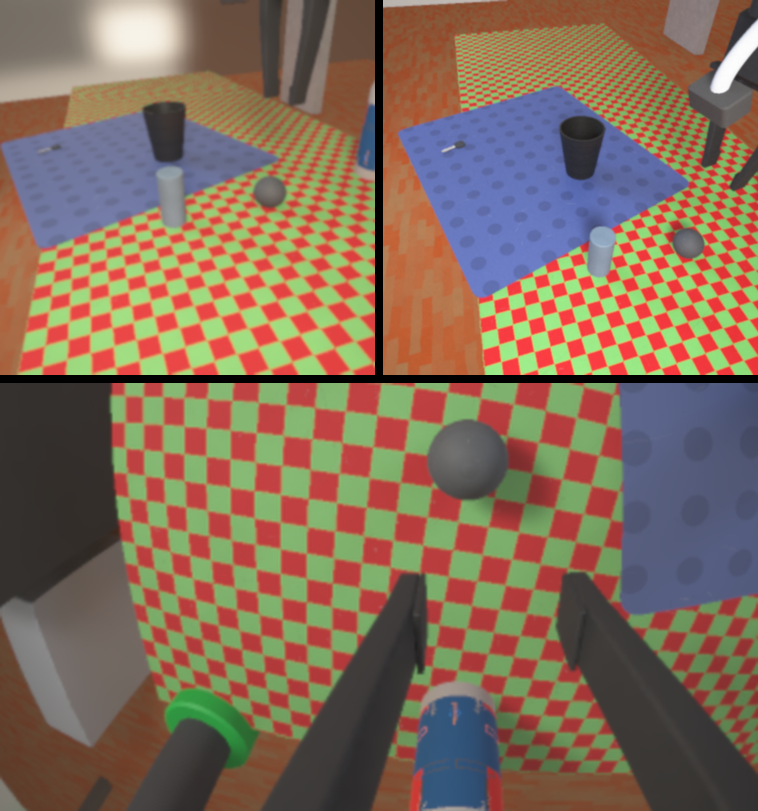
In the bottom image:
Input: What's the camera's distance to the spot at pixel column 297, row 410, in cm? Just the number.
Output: 23.6
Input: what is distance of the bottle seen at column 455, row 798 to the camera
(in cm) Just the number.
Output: 22.7
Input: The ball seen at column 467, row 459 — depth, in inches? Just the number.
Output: 7.6
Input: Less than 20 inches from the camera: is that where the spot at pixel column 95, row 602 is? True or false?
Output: False
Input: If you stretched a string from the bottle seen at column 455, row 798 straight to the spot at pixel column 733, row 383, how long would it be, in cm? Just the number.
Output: 29.8
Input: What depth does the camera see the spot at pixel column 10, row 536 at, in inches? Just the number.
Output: 26.5
